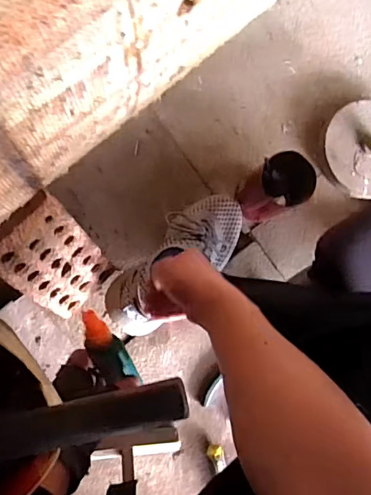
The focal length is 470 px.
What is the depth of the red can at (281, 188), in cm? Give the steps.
Opposite edges: (238, 202), (314, 167)
True size: about 13.1 cm
Apparent size = sqrt((314 - 238)^2 + (202 - 167)^2) = 84 px
Depth = focal length * true size / apparent size = 470 * 13.1 / 84 = 73.3 cm
